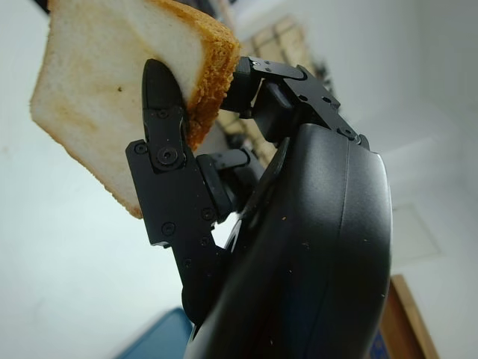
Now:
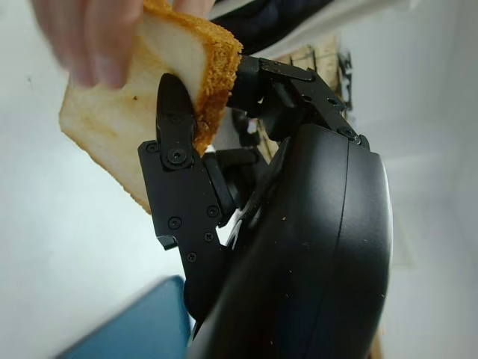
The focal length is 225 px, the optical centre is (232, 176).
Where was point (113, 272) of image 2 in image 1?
[112, 312]
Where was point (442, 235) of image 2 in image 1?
[461, 216]
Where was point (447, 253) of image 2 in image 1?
[471, 233]
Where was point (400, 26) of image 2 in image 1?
[364, 27]
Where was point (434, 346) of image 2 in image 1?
out of view
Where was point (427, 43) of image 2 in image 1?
[394, 36]
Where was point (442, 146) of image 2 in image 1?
[436, 128]
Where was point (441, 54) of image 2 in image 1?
[410, 43]
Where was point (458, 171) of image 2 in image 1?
[459, 149]
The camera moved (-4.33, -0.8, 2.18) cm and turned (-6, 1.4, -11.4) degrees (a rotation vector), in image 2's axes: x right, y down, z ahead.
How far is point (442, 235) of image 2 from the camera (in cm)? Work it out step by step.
In image 1: (461, 216)
Lens distortion: too large to triangulate
Estimated depth ≈ 311.6 cm
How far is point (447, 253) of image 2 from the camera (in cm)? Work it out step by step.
In image 1: (471, 233)
Lens distortion: too large to triangulate
Estimated depth ≈ 301.9 cm
